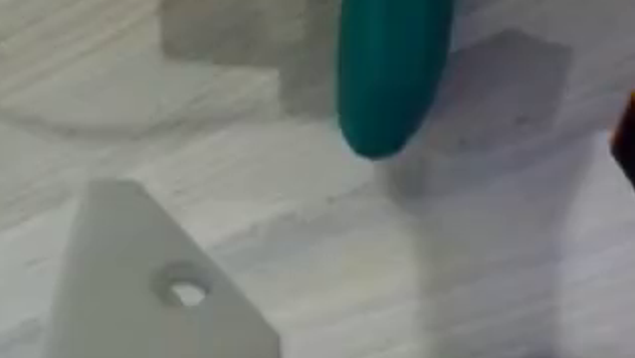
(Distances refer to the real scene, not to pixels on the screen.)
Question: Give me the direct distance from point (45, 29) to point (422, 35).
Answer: About 123 mm

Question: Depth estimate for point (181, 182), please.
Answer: About 259 mm

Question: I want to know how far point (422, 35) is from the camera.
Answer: About 180 mm

